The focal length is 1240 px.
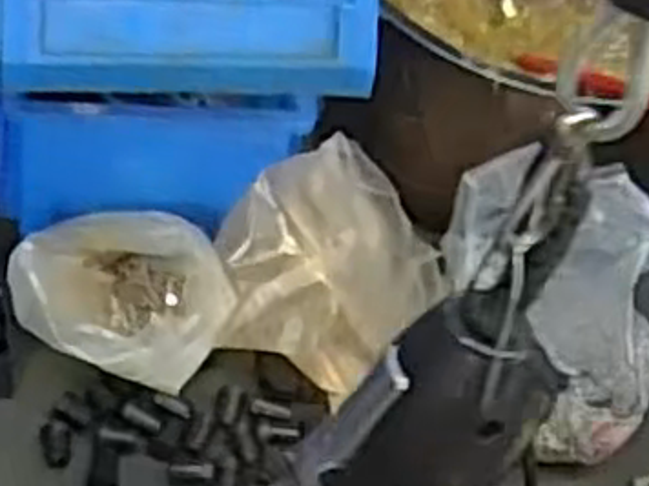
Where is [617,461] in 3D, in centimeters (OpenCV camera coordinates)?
(14.1, 10.6, 63.2)

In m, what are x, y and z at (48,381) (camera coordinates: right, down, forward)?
(-0.133, 0.067, 0.589)

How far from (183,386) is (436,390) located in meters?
0.33

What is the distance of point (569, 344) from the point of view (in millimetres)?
586

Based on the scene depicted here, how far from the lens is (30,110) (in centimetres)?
57.6

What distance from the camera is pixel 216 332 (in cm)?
60.3

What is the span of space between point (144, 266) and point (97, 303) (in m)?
0.04

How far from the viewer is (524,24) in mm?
725

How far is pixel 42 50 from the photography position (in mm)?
486

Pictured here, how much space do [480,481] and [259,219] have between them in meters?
0.32

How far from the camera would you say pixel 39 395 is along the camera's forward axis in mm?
586

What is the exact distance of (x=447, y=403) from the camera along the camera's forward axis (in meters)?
0.29

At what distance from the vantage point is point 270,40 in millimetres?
510

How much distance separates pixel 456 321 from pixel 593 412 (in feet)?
1.08

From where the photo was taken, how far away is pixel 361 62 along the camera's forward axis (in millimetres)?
512

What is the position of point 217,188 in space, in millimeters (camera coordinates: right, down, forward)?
(-55, -28, 638)
